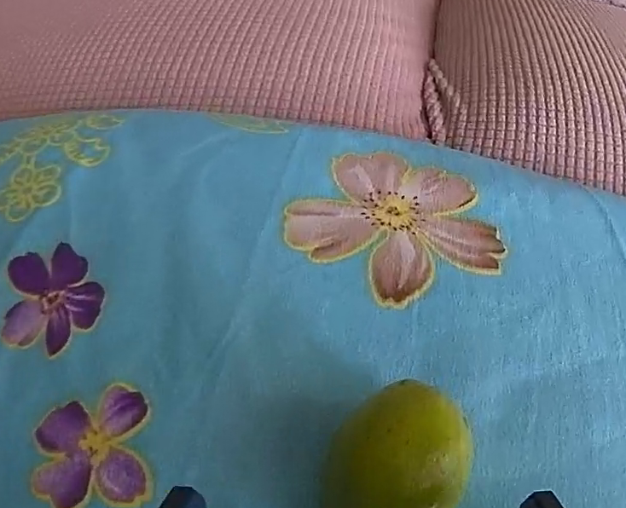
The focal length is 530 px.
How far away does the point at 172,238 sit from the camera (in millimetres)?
195

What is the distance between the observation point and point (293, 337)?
17.0 centimetres

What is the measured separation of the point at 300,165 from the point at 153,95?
135mm

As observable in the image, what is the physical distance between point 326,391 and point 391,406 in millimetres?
34

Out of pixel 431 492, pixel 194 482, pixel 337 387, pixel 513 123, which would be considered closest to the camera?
pixel 431 492

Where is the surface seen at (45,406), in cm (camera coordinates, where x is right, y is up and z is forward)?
(-8.7, -4.5, 14.7)

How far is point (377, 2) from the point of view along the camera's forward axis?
1.398 ft

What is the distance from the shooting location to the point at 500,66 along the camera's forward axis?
1.164 feet

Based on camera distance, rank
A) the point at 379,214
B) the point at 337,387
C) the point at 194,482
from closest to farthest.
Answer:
the point at 194,482 → the point at 337,387 → the point at 379,214

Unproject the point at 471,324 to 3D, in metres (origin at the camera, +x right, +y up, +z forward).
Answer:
(0.056, -0.024, 0.178)

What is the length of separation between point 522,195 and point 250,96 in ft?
0.556

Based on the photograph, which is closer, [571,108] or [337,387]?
[337,387]

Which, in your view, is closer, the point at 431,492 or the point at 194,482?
the point at 431,492

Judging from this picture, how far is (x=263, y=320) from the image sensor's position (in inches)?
6.83

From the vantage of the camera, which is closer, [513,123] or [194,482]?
[194,482]

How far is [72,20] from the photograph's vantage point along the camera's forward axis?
36.7 cm

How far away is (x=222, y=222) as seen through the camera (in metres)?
0.201

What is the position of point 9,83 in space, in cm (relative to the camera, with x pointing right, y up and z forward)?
(-21.8, 13.3, 32.0)

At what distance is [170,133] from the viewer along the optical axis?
238 mm

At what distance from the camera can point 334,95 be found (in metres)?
0.316

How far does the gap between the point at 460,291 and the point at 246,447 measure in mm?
96

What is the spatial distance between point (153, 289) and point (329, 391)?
0.237 ft

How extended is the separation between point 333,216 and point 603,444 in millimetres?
131
